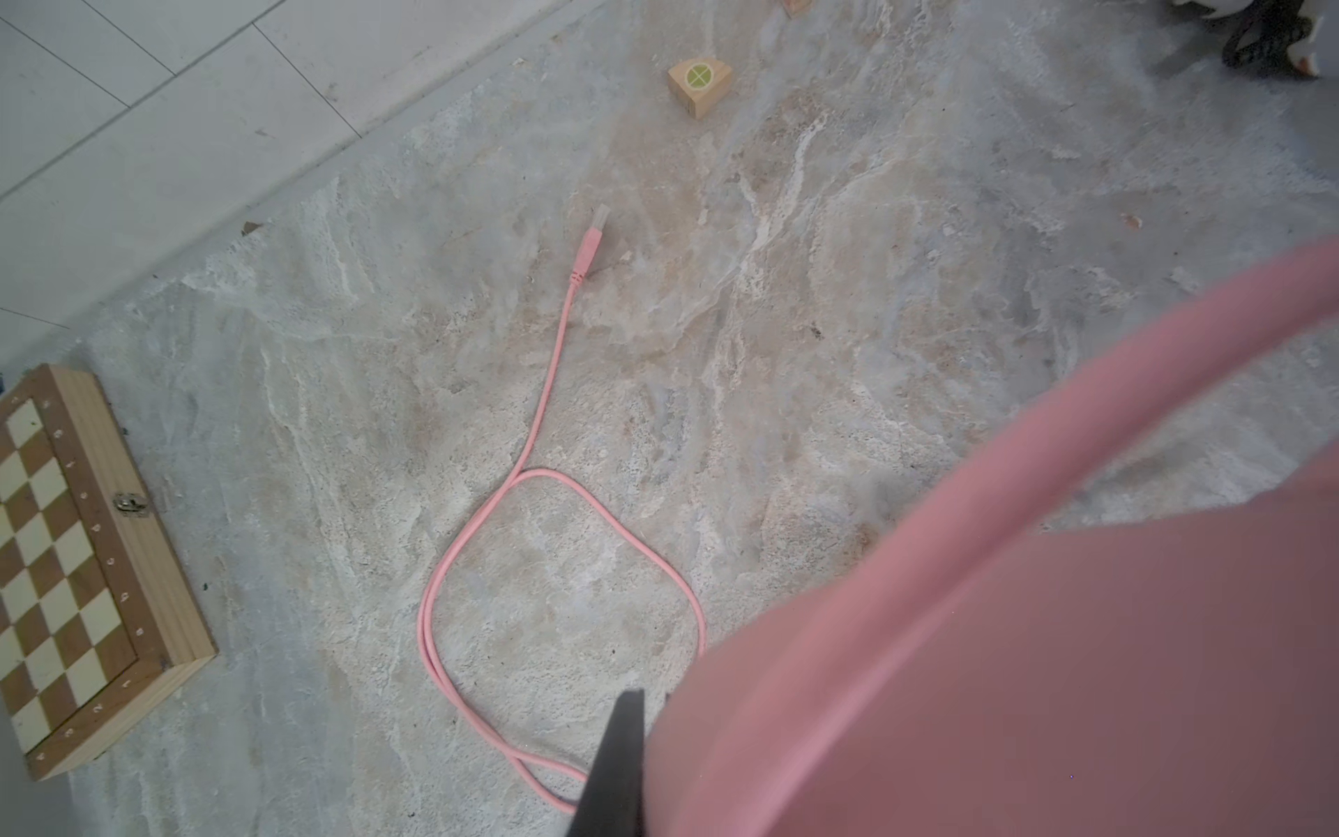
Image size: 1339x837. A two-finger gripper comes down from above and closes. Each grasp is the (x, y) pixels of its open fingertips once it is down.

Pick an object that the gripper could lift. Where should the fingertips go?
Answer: [[455, 481], [521, 543]]

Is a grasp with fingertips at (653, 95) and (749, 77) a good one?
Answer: Yes

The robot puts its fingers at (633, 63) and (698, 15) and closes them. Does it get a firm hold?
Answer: No

